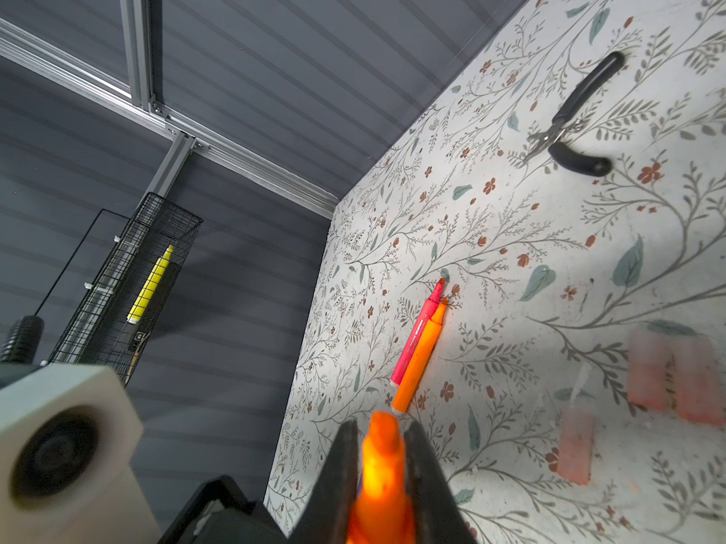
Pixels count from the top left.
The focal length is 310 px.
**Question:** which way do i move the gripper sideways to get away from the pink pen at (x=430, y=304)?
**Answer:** Left

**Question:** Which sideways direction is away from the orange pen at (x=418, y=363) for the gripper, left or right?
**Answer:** Left

